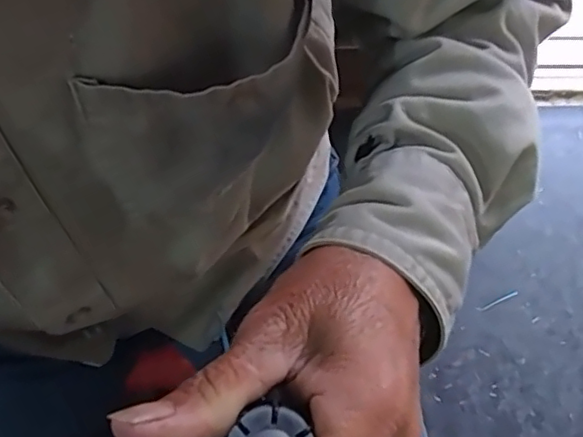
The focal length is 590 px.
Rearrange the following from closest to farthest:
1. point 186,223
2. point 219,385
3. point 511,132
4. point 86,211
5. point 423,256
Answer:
point 219,385 → point 423,256 → point 511,132 → point 86,211 → point 186,223

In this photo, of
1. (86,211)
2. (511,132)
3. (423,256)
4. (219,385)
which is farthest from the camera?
(86,211)

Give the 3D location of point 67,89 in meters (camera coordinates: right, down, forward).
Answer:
(-0.075, -0.043, 0.203)

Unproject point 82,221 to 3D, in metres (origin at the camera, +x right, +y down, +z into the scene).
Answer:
(-0.092, 0.002, 0.264)

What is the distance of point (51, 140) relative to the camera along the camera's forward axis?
220mm

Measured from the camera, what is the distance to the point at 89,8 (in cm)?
18.3

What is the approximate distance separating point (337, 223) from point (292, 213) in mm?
235

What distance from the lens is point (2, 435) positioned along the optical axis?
17.05 inches

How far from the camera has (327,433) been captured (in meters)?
0.154

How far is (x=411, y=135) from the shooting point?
234mm

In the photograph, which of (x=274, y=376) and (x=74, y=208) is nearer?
(x=274, y=376)

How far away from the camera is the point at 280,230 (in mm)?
436

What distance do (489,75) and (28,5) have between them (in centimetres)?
17.3

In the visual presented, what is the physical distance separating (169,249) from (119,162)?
8.5 cm

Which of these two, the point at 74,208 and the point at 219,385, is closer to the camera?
the point at 219,385

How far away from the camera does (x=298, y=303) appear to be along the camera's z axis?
0.603 ft

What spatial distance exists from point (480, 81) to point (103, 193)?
0.165m

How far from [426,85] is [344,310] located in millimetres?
114

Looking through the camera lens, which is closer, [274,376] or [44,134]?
[274,376]

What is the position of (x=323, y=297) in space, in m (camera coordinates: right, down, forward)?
(0.010, 0.025, 0.184)

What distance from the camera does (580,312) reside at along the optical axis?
1021mm

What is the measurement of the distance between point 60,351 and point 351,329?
0.279 metres

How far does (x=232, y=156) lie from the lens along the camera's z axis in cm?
26.2
